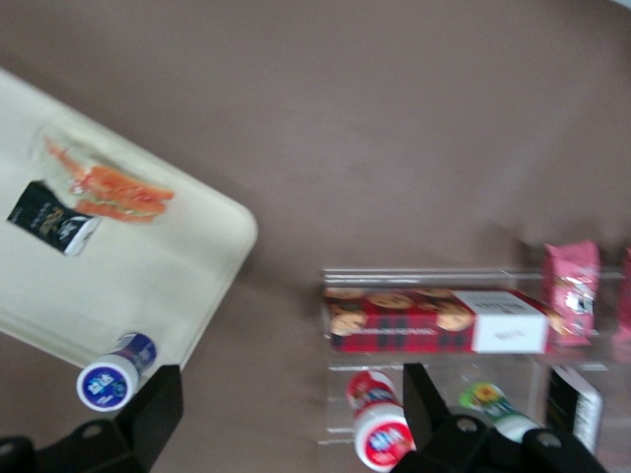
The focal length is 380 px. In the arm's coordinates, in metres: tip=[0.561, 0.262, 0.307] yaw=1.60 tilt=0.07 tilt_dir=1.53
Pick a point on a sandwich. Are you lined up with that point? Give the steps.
Sandwich: pixel (113, 187)
Spot straight below the gripper: (295, 247)
Offset right in the picture ≈ -0.204 m
Offset up in the picture ≈ 0.076 m
Picture right, in the arm's axes = (cos(yaw), sin(yaw)) = (cos(1.60), sin(1.60)) = (-0.029, 1.000)
Picture up, in the arm's axes = (-sin(yaw), cos(yaw)) = (-1.000, -0.029)
Move = offset right × picture right + offset up × picture up = -0.204 × (-0.029, 1.000) + 0.076 × (-1.000, -0.029) = (-0.070, -0.206) m
Goal = tip + move = (0.561, 0.262) + (-0.070, -0.206) = (0.491, 0.056) m
Length of the move = √((-0.070)² + (-0.206)²) = 0.218 m
Lined up (within 0.02 m)? 0.218 ≥ 0.02, so no
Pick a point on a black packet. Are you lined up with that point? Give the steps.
Black packet: pixel (52, 219)
Spot straight below the gripper: (295, 247)
Offset right in the picture ≈ -0.263 m
Offset up in the picture ≈ 0.044 m
Picture right, in the arm's axes = (cos(yaw), sin(yaw)) = (cos(1.60), sin(1.60)) = (-0.029, 1.000)
Picture up, in the arm's axes = (-sin(yaw), cos(yaw)) = (-1.000, -0.029)
Move = offset right × picture right + offset up × picture up = -0.263 × (-0.029, 1.000) + 0.044 × (-1.000, -0.029) = (-0.036, -0.264) m
Goal = tip + move = (0.561, 0.262) + (-0.036, -0.264) = (0.525, -0.002) m
Length of the move = √((-0.036)² + (-0.264)²) = 0.266 m
Lined up (within 0.02 m)? 0.266 ≥ 0.02, so no
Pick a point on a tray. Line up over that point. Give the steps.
Tray: pixel (149, 295)
Spot straight below the gripper: (295, 247)
Offset right in the picture ≈ -0.179 m
Offset up in the picture ≈ -0.053 m
Picture right, in the arm's axes = (cos(yaw), sin(yaw)) = (cos(1.60), sin(1.60)) = (-0.029, 1.000)
Picture up, in the arm's axes = (-sin(yaw), cos(yaw)) = (-1.000, -0.029)
Move = offset right × picture right + offset up × picture up = -0.179 × (-0.029, 1.000) + (-0.053) × (-1.000, -0.029) = (0.058, -0.177) m
Goal = tip + move = (0.561, 0.262) + (0.058, -0.177) = (0.619, 0.085) m
Length of the move = √(0.058² + (-0.177)²) = 0.186 m
Lined up to begin with (within 0.02 m)? 0.186 ≥ 0.02, so no
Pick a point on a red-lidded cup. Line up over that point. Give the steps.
Red-lidded cup: pixel (381, 434)
Spot straight below the gripper: (295, 247)
Offset right in the picture ≈ 0.069 m
Offset up in the picture ≈ -0.137 m
Picture right, in the arm's axes = (cos(yaw), sin(yaw)) = (cos(1.60), sin(1.60)) = (-0.029, 1.000)
Picture up, in the arm's axes = (-sin(yaw), cos(yaw)) = (-1.000, -0.029)
Move = offset right × picture right + offset up × picture up = 0.069 × (-0.029, 1.000) + (-0.137) × (-1.000, -0.029) = (0.135, 0.073) m
Goal = tip + move = (0.561, 0.262) + (0.135, 0.073) = (0.696, 0.335) m
Length of the move = √(0.135² + 0.073²) = 0.153 m
Lined up to begin with (within 0.02 m)? 0.153 ≥ 0.02, so no
